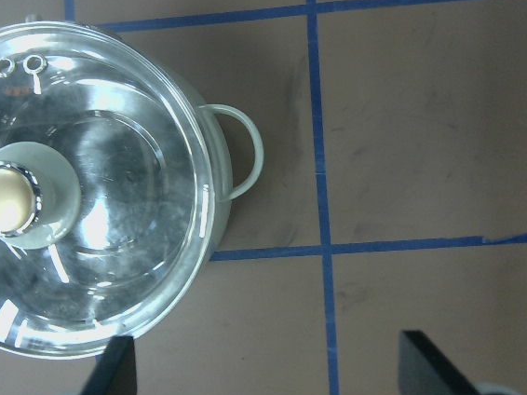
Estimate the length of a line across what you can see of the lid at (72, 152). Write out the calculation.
Physical span ≈ 24.1 cm
Opposite edges: (72, 24), (72, 356)
Apparent span = 356 - 24 = 332 px
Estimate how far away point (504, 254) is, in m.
0.423
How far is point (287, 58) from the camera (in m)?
0.422
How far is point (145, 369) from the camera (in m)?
0.454
